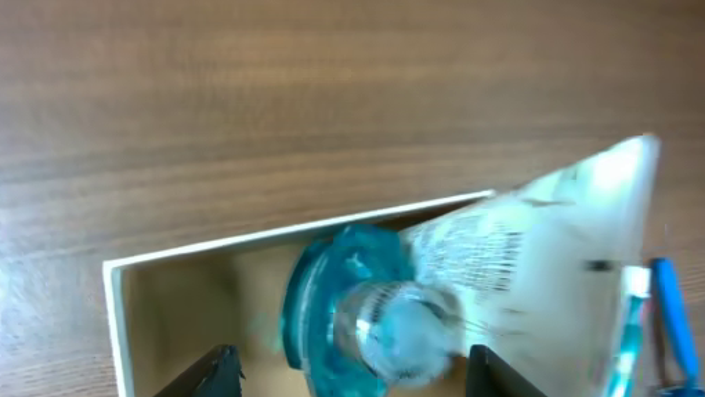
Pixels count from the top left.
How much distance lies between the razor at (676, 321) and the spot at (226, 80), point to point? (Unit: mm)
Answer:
About 391 mm
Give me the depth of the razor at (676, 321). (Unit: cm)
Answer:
About 34.8 cm
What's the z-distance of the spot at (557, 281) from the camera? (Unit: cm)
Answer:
About 13.1 cm
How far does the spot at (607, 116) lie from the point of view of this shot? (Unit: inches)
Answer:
About 15.2 in
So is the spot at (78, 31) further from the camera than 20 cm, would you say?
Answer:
Yes
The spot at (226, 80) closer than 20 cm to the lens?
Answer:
No
